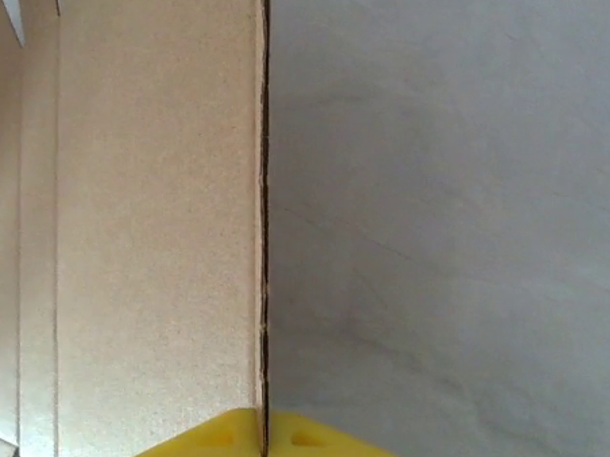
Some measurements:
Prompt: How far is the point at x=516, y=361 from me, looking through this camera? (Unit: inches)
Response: 8.4 inches

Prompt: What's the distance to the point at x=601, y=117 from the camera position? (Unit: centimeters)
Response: 22.0 centimeters

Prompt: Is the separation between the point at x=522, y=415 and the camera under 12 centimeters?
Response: no

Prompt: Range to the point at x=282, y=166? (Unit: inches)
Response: 10.3 inches

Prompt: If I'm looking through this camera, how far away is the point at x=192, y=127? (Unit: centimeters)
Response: 13.3 centimeters

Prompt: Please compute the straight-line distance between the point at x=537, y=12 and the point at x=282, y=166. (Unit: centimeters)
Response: 12.8 centimeters

